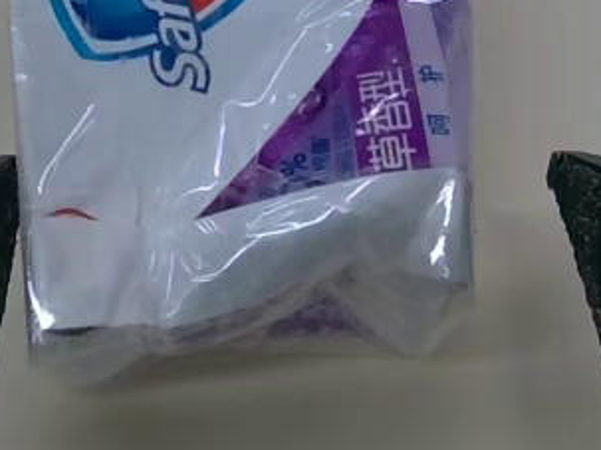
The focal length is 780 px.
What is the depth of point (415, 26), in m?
0.099
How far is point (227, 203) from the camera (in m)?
0.089
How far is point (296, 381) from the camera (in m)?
0.098
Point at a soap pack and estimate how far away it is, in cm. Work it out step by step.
Position in the image: (235, 44)
Opposite edges: (12, 17), (468, 13)
Size in pixels = √((468 − 12)² + (17 − 13)²) = 456 px
Physical size ≈ 5.8 cm
Depth = focal length × physical size / size in pixels = 780 × 5.8 / 456 = 9.9 cm
